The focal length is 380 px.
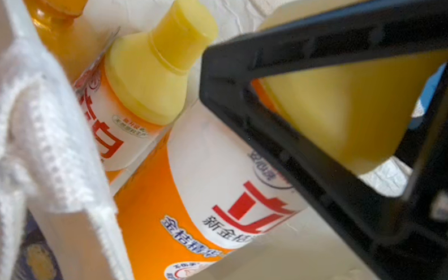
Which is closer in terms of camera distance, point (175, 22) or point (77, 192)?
point (77, 192)

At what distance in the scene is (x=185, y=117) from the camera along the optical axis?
15.9cm

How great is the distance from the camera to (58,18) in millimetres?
188

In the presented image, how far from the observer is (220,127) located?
0.140 metres

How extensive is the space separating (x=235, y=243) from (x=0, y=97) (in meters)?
0.108

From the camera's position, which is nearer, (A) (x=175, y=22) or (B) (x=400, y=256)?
(B) (x=400, y=256)

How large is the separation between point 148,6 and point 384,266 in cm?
20.9

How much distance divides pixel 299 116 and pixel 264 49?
21mm

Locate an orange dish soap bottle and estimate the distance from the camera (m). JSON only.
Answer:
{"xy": [237, 182], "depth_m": 0.140}

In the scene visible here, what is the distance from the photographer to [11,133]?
7.3 cm

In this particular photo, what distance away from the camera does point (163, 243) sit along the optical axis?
0.160m

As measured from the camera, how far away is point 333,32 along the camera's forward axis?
3.87 inches

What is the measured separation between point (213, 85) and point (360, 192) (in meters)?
0.054

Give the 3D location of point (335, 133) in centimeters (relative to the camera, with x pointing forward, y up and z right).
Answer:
(11.7, 0.1, 3.2)

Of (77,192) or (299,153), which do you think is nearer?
(77,192)

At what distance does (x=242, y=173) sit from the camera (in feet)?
0.454

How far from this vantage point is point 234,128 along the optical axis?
126 mm

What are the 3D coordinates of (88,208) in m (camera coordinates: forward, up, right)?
(0.074, -0.013, -0.028)
